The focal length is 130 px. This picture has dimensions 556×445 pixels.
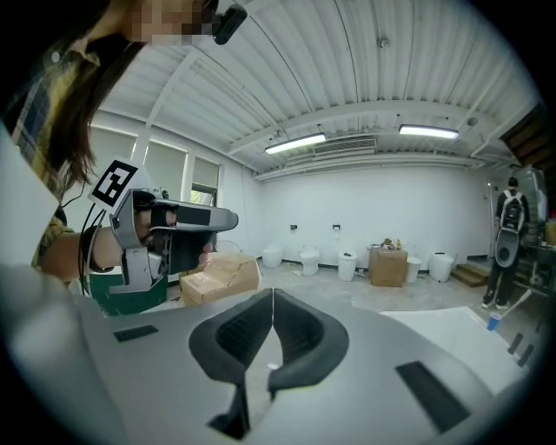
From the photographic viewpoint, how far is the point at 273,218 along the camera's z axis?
3842 millimetres

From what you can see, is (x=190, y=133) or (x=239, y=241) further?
(x=239, y=241)

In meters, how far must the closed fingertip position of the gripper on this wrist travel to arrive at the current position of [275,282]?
2.487

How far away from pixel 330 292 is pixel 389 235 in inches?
74.66

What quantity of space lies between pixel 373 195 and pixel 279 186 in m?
2.508

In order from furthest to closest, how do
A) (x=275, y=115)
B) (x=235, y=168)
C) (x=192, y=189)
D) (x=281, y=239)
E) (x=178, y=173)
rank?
(x=281, y=239)
(x=235, y=168)
(x=192, y=189)
(x=178, y=173)
(x=275, y=115)

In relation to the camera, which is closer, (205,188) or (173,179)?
(173,179)

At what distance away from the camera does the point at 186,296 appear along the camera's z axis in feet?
3.852

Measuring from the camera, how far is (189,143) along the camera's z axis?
6.786 feet

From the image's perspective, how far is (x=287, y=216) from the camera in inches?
142.69

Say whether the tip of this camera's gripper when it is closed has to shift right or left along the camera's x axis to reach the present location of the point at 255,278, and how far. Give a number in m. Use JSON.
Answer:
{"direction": "left", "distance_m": 0.233}

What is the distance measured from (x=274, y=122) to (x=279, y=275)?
9.253 ft

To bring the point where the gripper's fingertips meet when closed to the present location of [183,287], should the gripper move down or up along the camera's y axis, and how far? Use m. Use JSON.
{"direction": "down", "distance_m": 0.649}

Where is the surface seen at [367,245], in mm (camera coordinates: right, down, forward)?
(2090, 477, 2593)

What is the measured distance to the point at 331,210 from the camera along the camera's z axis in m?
3.037

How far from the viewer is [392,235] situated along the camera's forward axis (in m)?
2.300

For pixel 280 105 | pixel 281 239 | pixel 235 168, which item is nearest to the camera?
pixel 280 105

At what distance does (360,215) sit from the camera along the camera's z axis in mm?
2685

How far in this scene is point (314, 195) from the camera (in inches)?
127.84

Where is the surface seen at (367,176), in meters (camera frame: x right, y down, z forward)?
(2.188, -1.147, 2.597)

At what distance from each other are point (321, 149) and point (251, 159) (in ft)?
5.901

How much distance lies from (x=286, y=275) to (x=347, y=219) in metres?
1.913

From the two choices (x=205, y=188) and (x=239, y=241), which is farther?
(x=239, y=241)

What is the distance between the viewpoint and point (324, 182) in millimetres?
3127

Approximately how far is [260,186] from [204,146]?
6.489 feet

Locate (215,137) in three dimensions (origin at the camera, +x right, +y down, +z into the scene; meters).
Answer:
(-1.226, -1.775, 2.242)

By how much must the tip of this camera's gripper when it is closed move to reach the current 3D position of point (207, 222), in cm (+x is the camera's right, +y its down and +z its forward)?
(-7.7, -5.6, 4.4)
